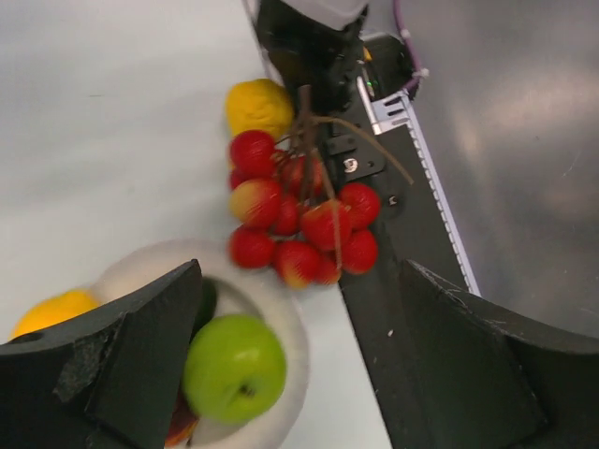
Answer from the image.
<question>Estimate depth: the plate seen at <272, 290>. In m, please. Round it. Digits only.</question>
<answer>0.32</answer>
<question>Which sits closer to the camera, point <308, 317> or the apple seen at <234, 368>, in this frame?</question>
<answer>apple seen at <234, 368></answer>
<question>Out of point <473, 310> and point <475, 239>, which one is the farther away?</question>
<answer>point <475, 239></answer>
<question>Estimate depth: point <18, 118>. In m, please. Round it. Digits only.</question>
<answer>0.36</answer>
<question>In this picture, how far from the camera is point <427, 22> (m)? Round it. Digits only.</question>
<answer>0.39</answer>
<question>Looking at this photo, what's the depth of point <28, 40> (m)? Round it. Digits only.</question>
<answer>0.37</answer>
<question>What distance separates the apple seen at <234, 368> from the plate seen at <272, 290> (m)? Round it. Digits only.</question>
<answer>0.08</answer>
